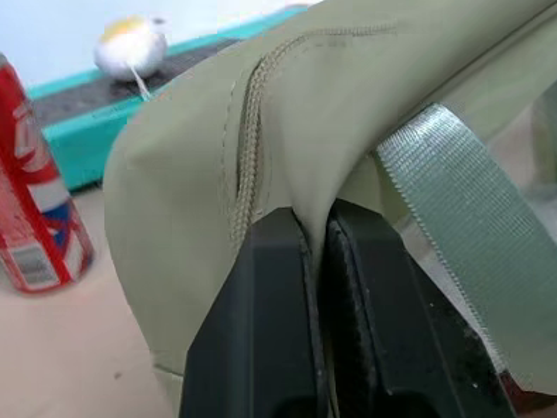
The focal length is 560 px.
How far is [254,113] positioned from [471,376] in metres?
0.07

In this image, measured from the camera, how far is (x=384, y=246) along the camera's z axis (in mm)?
76

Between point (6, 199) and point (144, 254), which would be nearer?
point (144, 254)

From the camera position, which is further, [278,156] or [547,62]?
[547,62]

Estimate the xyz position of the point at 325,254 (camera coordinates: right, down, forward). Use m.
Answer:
(0.007, 0.007, 0.088)

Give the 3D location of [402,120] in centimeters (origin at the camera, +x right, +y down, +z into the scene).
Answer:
(2.4, -1.7, 10.5)

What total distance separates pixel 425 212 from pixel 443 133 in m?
0.01

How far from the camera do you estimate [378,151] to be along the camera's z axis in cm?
10.2

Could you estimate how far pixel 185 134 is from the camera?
0.393 ft

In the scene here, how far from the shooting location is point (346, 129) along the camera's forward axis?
0.316 feet

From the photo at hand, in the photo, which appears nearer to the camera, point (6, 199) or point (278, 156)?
point (278, 156)

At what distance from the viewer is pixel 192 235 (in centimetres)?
12.6

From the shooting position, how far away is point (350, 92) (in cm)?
10.3

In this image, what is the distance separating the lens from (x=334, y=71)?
10.8 centimetres

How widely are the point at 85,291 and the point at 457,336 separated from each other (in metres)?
0.31

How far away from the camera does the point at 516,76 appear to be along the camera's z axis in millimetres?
121

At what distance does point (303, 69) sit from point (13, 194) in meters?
0.25

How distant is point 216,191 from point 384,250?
5.2 centimetres

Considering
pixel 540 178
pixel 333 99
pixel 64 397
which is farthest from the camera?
pixel 64 397

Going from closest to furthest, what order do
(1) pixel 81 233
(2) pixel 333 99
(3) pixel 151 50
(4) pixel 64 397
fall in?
1. (2) pixel 333 99
2. (4) pixel 64 397
3. (1) pixel 81 233
4. (3) pixel 151 50

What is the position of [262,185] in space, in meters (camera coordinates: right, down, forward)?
(-0.003, -0.005, 0.109)

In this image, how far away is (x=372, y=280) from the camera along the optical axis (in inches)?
2.79

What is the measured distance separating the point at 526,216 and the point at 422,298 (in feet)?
0.16
